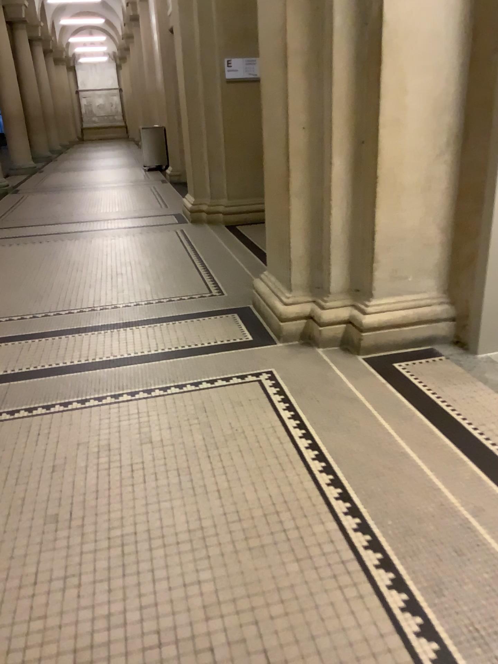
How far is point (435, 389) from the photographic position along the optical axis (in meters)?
2.62

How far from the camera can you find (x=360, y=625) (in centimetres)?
145

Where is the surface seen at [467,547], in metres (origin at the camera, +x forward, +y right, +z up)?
(1.68, 0.67, -0.68)

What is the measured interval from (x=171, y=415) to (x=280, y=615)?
1187 millimetres

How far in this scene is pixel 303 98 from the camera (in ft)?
9.27

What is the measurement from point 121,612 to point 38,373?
180cm

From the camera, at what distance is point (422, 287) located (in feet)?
9.94

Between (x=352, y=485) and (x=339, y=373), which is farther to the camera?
(x=339, y=373)

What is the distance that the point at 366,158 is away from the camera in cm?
277

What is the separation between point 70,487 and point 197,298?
217 centimetres

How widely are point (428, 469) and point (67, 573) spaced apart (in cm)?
130

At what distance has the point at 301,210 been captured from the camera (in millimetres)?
3027

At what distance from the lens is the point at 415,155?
2758 mm

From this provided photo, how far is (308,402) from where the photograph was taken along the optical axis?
2570 mm

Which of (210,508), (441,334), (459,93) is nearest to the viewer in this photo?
(210,508)

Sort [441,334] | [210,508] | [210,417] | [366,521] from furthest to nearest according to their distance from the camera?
[441,334]
[210,417]
[210,508]
[366,521]

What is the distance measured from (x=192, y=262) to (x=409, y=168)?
97.8 inches

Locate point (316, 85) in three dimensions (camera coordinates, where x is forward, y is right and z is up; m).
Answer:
(2.80, 0.35, 1.22)

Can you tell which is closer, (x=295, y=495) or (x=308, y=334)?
(x=295, y=495)

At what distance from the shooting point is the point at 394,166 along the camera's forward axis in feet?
9.00

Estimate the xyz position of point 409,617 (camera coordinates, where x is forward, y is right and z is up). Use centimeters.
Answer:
(146, 43, -78)

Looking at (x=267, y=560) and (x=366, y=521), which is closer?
(x=267, y=560)

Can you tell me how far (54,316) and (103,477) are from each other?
2079 mm
